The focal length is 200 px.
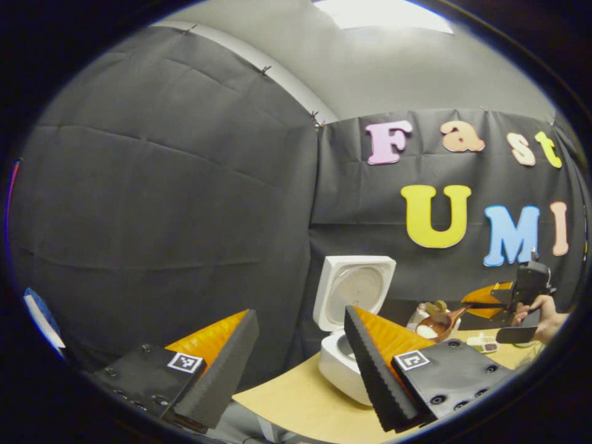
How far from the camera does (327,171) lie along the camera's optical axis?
1233 mm

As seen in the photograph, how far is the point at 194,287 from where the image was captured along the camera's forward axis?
0.573 meters

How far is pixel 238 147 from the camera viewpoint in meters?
0.738

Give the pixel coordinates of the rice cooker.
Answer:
(337, 360)

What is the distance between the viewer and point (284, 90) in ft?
3.312

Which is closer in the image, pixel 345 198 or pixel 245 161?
pixel 245 161

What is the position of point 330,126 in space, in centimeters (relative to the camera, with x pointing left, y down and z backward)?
(-25.9, -82.8, -131.8)

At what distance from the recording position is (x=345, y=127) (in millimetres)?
1227

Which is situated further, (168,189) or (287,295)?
(287,295)

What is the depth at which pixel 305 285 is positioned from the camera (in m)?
1.106

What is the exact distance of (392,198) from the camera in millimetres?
914

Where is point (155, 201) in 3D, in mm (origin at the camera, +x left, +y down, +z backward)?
(402, -66, -458)

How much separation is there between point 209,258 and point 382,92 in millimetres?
2972

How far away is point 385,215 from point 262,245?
62.2cm

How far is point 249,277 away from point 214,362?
768 mm

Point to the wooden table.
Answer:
(300, 404)

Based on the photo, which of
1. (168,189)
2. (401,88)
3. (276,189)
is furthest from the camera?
(401,88)

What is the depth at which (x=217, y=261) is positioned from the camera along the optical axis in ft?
2.176

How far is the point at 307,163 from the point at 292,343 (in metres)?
1.313
